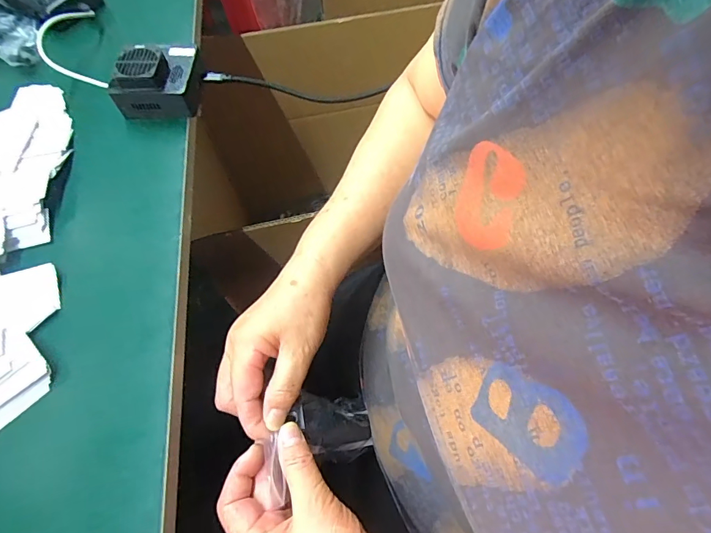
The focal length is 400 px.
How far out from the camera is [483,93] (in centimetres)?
18.3

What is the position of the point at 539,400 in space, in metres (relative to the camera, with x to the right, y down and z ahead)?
(0.075, 0.055, 0.161)

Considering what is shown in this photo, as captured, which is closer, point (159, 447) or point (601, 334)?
point (601, 334)

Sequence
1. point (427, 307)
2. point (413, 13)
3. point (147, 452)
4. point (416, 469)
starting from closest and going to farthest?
point (427, 307)
point (147, 452)
point (416, 469)
point (413, 13)

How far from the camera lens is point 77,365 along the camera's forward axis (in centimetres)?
30.2

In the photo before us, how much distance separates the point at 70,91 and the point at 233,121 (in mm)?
263

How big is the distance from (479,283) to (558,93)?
0.084 m

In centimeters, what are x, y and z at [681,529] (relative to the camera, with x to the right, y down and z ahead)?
(10.0, 8.0, 12.1)

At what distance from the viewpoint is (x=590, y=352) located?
13.7 centimetres

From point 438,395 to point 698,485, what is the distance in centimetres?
10.9

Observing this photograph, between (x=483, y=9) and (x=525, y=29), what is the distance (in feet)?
0.154

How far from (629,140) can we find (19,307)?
40.6cm

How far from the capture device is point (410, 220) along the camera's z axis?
0.225m

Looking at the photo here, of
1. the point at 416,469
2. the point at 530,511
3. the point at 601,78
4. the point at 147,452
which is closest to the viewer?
the point at 601,78

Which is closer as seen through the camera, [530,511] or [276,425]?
[530,511]

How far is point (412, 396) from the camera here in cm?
28.3

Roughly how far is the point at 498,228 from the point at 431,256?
0.049 meters

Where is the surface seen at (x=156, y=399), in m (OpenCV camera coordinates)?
(-0.146, 0.098, 0.290)

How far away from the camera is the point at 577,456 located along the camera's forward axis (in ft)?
0.488

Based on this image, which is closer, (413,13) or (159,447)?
(159,447)

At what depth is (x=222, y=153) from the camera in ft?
2.321

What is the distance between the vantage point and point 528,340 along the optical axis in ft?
0.512

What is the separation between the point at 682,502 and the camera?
122 millimetres
